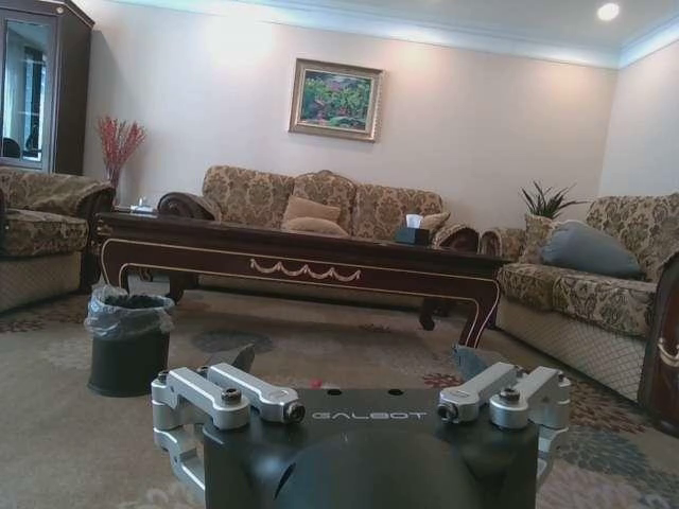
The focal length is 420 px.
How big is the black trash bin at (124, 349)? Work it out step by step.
True size ≈ 33.3 cm
Edges: (117, 396), (133, 294)
Size in pixels = √((133 - 117)² + (396 - 294)²) = 103 px
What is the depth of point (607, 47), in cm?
385.2
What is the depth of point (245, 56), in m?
3.721
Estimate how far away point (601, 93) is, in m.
3.894
